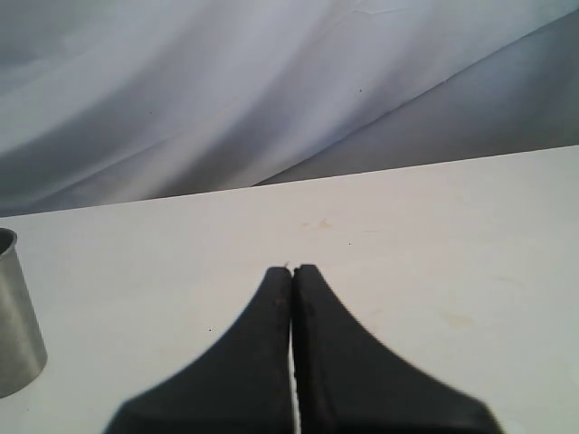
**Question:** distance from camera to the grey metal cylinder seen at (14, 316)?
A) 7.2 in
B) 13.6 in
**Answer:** B

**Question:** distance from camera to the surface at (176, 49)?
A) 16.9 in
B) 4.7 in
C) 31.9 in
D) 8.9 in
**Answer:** C

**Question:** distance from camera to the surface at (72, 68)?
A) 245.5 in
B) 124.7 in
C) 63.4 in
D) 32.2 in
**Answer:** D

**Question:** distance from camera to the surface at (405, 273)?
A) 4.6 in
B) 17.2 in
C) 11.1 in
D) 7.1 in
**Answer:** B

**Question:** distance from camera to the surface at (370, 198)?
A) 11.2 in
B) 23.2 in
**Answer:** B

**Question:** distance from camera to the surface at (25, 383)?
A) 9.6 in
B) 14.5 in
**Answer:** B

